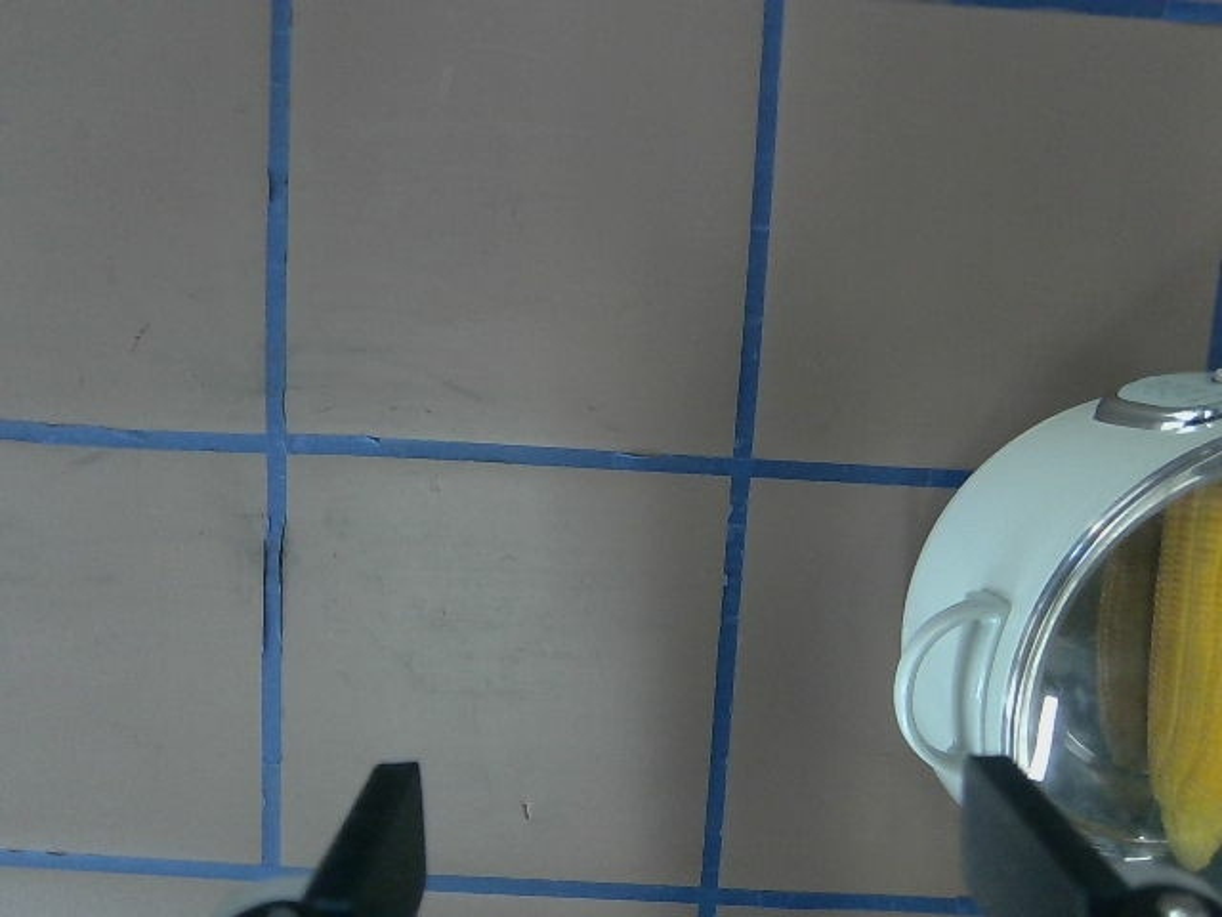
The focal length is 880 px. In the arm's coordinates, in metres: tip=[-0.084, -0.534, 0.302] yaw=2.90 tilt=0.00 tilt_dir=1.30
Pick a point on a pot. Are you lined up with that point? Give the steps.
Pot: at (995, 554)
Where the gripper would land: (640, 510)
Offset right in the image ≈ 0.146 m
Offset up in the image ≈ -0.005 m
Image right, in the arm's axes = (cos(yaw), sin(yaw)) = (cos(2.90), sin(2.90)) = (-0.971, 0.239)
Image up, in the arm's axes = (-sin(yaw), cos(yaw)) = (-0.239, -0.971)
Move = offset right × image right + offset up × image up = 0.146 × (-0.971, 0.239) + (-0.005) × (-0.239, -0.971) = (-0.141, 0.040) m
New position = tip + move = (-0.084, -0.534) + (-0.141, 0.040) = (-0.225, -0.494) m
Distance to move = √((-0.141)² + 0.040²) = 0.147 m
Lined up (within 0.02 m)? 0.147 ≥ 0.02, so no
